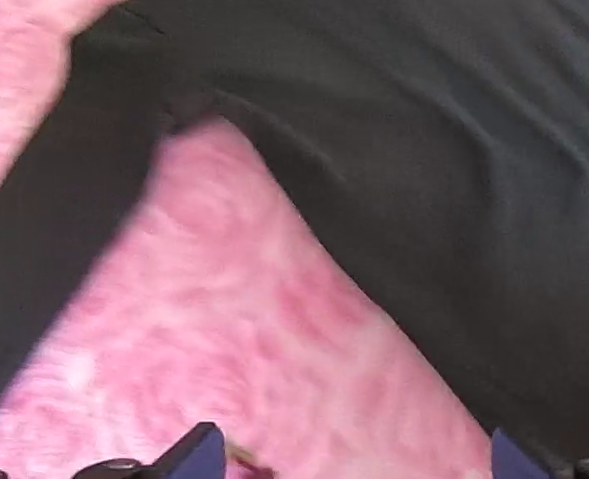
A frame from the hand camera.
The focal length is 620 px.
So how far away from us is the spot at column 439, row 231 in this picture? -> 0.336 m
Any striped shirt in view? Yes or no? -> no
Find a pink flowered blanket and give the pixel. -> column 173, row 352
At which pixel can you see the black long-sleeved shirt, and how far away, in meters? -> column 456, row 102, 0.374 m
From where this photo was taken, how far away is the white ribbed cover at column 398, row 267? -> no white ribbed cover in view
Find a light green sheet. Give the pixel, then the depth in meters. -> not found
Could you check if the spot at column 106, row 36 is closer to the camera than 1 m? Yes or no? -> yes
